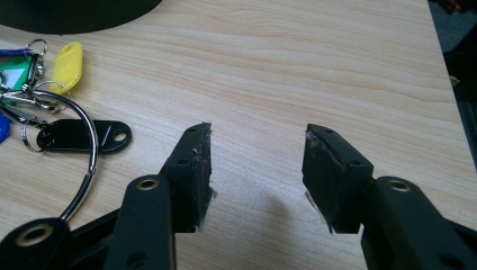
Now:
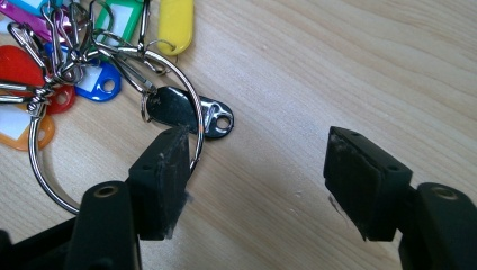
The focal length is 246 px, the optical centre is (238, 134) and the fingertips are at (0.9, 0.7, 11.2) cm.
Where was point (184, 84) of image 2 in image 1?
[77, 113]
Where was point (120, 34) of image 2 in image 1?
[11, 86]
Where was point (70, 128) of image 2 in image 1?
out of view
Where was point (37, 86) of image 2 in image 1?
out of view
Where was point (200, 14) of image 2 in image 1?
[93, 62]
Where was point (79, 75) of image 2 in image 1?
out of view
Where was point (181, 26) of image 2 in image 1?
[70, 69]
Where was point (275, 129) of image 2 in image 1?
[176, 132]
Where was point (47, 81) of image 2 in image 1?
out of view
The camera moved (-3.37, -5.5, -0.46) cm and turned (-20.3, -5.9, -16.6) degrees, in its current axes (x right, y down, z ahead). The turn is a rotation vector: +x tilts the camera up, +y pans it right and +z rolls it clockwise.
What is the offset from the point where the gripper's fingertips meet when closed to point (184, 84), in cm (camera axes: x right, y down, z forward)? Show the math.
In image 1: (77, 113)
Lens distortion: small
Corrected for the turn = (77, 113) rotated by (20.3, 5.9, 16.6) degrees = (119, -23)
Shift in y = -23 - 84 = -107 px
Pixels from centre = -23 - 134 = -157 px
Depth = (focal length * move down - pixels from centre * move ahead) / shift = (246 * (-5.5) - (-157) * (-0.46)) / (-107) = (-1353 - 72.22) / (-107) = -1425.22 / (-107) = 13.3 cm
Right of the camera = (x - centre x) * depth / focal length = (184 - 238) * 13.3 / 246 = -2.9 cm
Down from the camera = (y - centre y) * depth / focal length = (84 - 134) * 13.3 / 246 = -2.7 cm
Offset = (right, down, depth) - fingertips = (-2.9, -2.7, 13.3) - (0.9, 0.7, 11.2) = (-3.8, -3.4, 2.1) cm
Would closing now pinch that exact spot? no
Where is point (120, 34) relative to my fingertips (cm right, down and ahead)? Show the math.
In image 1: (11, 86)
Lens distortion: small
Corrected for the turn = (11, 86) rotated by (20.3, 5.9, 16.6) degrees = (54, -76)
Shift in y = -76 - 34 = -110 px
Pixels from centre = -76 - 134 = -210 px
Depth = (focal length * move down - pixels from centre * move ahead) / shift = (246 * (-5.5) - (-210) * (-0.46)) / (-110) = (-1353 - 96.6) / (-110) = -1449.6 / (-110) = 13.2 cm
Right of the camera: about -6.4 cm
Down from the camera: about -5.5 cm
Offset = (right, down, depth) - fingertips = (-6.4, -5.5, 13.2) - (0.9, 0.7, 11.2) = (-7.3, -6.2, 2.0) cm
Would closing now pinch that exact spot? no
